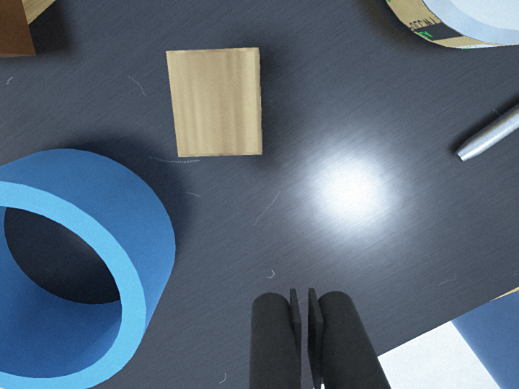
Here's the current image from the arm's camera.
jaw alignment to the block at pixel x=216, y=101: Left: 1 in / up: 2 in.
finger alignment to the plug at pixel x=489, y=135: Right: 3 in / up: 2 in.
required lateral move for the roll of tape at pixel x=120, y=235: Left.
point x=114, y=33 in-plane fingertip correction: Left: 3 in / up: 3 in.
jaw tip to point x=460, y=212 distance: 5 in.
